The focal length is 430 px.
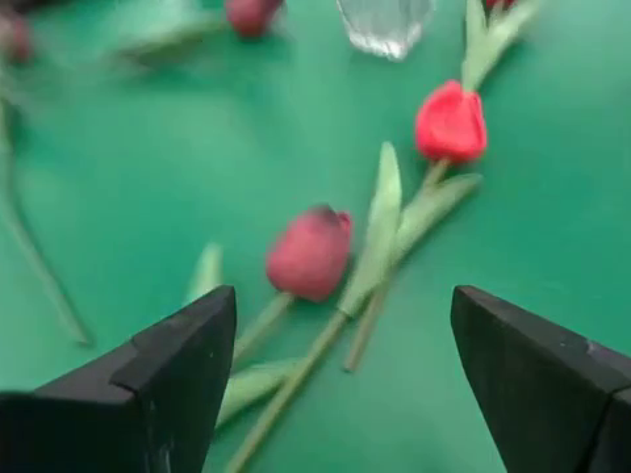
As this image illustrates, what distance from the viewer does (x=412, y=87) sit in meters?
0.28

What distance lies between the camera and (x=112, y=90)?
1.075 feet

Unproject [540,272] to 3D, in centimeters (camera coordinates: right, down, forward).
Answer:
(10.6, 1.7, 20.3)

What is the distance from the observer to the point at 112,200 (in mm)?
265

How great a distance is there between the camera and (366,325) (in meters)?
0.20

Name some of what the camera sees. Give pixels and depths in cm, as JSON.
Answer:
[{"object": "bright red tulip", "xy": [452, 124], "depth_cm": 22.6}, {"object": "dull red tulip", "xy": [310, 252], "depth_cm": 18.6}]

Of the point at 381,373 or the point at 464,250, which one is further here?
the point at 464,250

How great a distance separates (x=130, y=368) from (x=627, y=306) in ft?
0.68

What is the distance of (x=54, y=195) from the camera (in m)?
0.28

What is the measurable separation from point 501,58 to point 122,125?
26.7cm

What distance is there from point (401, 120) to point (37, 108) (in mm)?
282

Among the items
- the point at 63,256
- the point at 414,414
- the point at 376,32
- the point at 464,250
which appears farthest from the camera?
the point at 376,32

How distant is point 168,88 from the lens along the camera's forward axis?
0.32 meters

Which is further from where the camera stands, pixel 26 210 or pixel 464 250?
pixel 26 210

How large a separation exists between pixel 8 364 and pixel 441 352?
0.21m

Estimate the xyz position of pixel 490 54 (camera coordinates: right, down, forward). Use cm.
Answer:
(11.0, -11.4, 26.7)

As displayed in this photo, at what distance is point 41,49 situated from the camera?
0.38m

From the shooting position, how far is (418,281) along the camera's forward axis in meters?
0.21
